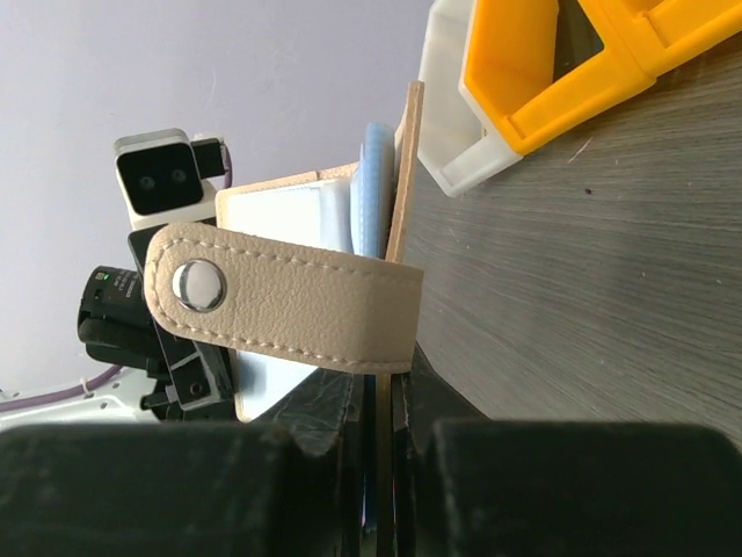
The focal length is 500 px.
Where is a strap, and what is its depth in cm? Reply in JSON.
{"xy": [318, 308], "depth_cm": 8.8}
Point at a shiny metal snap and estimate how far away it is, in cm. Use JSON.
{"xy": [198, 279], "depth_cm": 8.5}
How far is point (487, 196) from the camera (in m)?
0.458
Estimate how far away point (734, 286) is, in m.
0.213
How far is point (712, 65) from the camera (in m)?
0.248
